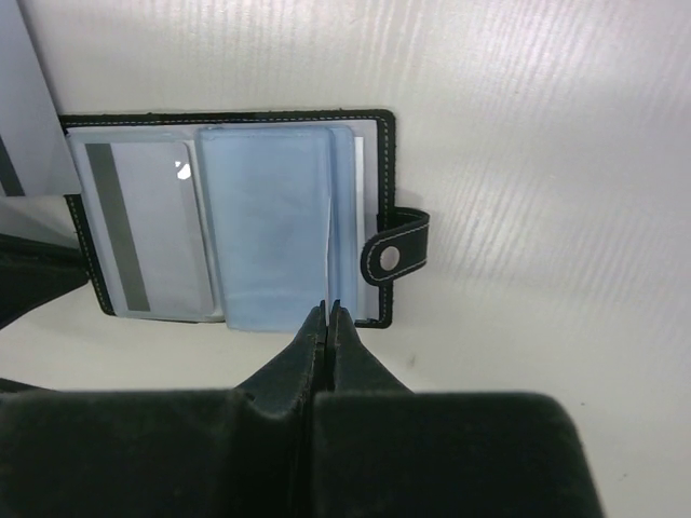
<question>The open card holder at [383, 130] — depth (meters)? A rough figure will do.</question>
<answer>The open card holder at [383, 130] sits about 0.18 meters away.</answer>
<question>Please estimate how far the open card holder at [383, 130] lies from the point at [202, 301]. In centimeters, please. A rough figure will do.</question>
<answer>The distance is about 12 centimeters.</answer>
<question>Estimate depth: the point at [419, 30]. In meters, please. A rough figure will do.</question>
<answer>I'd say 0.16 meters.</answer>
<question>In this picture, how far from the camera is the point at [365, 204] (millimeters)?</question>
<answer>It's roughly 188 millimeters from the lens.</answer>
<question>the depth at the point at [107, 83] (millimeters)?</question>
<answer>Looks like 184 millimeters.</answer>
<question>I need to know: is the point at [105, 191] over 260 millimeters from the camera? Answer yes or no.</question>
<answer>No</answer>
